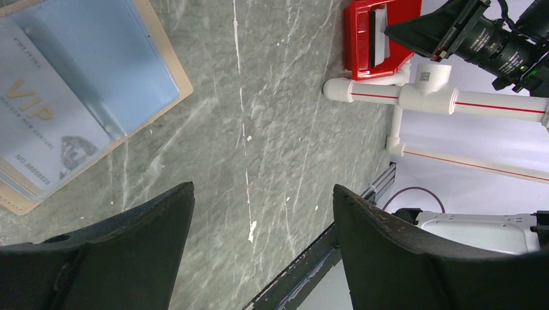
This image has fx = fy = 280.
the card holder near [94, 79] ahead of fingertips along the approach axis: 3.2 inches
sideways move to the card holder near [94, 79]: 4.7 inches to the left
